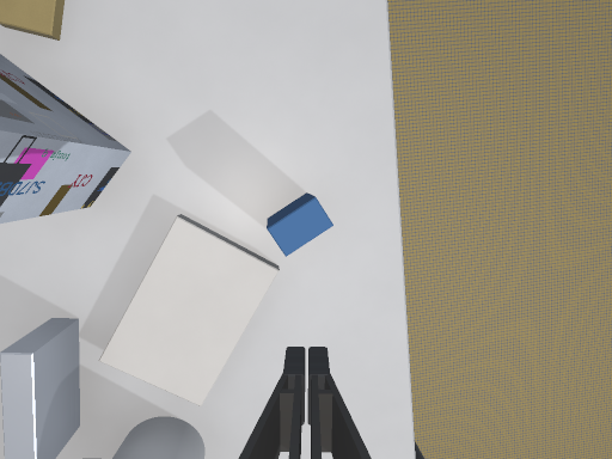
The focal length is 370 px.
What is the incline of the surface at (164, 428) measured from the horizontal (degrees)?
86°
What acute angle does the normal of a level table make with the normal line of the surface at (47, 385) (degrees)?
90°
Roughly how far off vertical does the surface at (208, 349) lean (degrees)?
90°
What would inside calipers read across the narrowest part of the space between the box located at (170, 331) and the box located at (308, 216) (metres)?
0.018 metres
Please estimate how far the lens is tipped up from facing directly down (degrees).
10°
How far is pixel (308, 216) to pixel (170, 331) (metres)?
0.136 metres
